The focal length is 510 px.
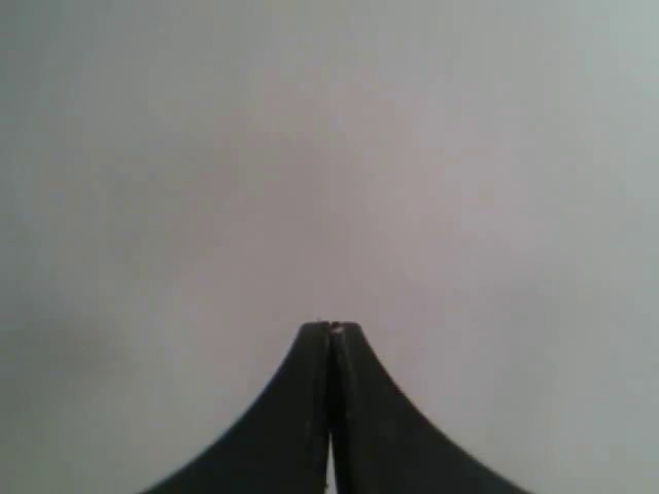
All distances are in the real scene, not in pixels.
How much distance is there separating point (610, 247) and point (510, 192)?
90 millimetres

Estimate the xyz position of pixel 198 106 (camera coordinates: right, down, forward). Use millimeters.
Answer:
(-102, -93, 403)

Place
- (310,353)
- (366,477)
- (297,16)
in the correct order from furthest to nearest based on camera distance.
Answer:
(297,16), (310,353), (366,477)

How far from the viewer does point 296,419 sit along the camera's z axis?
0.076 meters

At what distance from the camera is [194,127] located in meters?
0.403

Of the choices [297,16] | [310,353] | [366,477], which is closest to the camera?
[366,477]

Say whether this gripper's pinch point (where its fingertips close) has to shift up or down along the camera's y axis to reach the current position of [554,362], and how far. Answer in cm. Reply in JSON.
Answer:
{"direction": "down", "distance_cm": 8.0}

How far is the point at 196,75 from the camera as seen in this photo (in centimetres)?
40.1

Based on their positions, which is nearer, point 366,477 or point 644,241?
point 366,477

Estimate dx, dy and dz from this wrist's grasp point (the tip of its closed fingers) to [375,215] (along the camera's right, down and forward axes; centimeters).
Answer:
(3.7, -3.9, 28.8)

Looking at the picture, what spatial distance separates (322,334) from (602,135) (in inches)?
14.94

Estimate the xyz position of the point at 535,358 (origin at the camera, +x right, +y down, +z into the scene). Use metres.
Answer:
(0.168, 0.108, 0.412)

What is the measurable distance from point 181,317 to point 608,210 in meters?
0.351

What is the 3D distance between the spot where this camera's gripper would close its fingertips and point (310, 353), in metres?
0.023

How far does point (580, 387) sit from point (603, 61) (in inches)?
10.22

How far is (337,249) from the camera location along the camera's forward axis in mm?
409

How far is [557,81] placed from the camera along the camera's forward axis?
0.402 m

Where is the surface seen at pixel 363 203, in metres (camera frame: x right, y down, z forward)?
(0.029, -0.017, 0.407)

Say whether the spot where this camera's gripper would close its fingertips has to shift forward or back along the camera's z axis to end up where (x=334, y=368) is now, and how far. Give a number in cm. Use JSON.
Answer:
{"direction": "back", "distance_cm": 2.4}

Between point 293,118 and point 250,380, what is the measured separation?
21.4 cm

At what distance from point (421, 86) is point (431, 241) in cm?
12.3

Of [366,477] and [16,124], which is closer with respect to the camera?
[366,477]

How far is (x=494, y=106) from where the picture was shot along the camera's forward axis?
40.3cm

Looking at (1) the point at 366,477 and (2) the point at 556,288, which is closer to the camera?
(1) the point at 366,477

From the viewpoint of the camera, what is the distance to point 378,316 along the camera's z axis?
41.1cm

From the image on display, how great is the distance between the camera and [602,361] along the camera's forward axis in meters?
0.412

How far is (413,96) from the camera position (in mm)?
403
